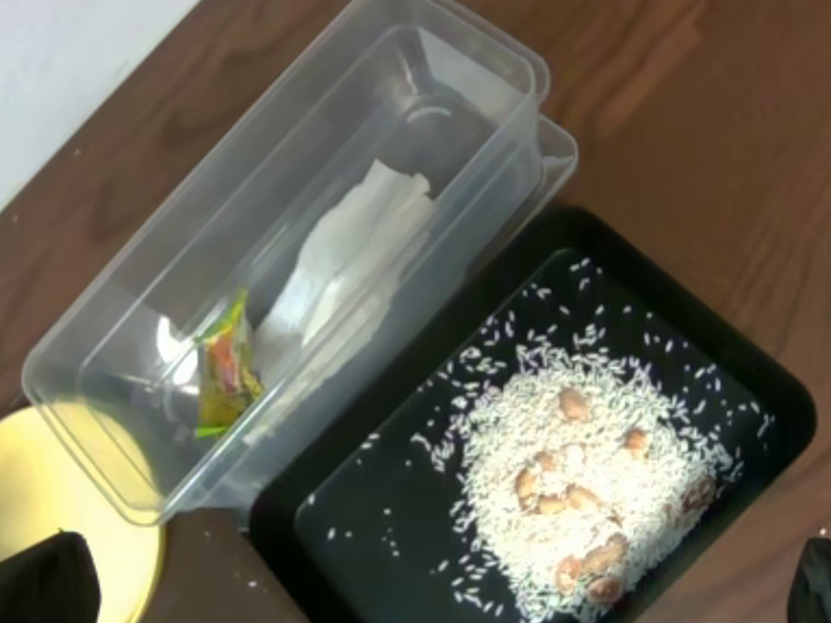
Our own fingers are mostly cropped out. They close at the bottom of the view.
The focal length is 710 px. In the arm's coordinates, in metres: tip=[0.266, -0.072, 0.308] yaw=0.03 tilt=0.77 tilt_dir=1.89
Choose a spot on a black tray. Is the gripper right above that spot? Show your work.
Black tray: pixel (361, 487)
Where the gripper would land: (590, 569)
Gap right in the image ≈ -0.134 m
Gap up in the image ≈ 0.047 m
Image right, in the arm's axes = (cos(yaw), sin(yaw)) = (cos(0.03), sin(0.03)) = (1.000, 0.030)
Image up, in the arm's axes = (-sin(yaw), cos(yaw)) = (-0.030, 1.000)
Move = gap right * image right + gap up * image up = -0.134 * (1.000, 0.030) + 0.047 * (-0.030, 1.000) = (-0.135, 0.043) m
Target = tip + move = (0.266, -0.072) + (-0.135, 0.043) = (0.131, -0.029) m
Distance to move = sqrt((-0.135)^2 + 0.043^2) = 0.142 m
Lined up (within 0.02 m)? 0.142 >= 0.02, so no
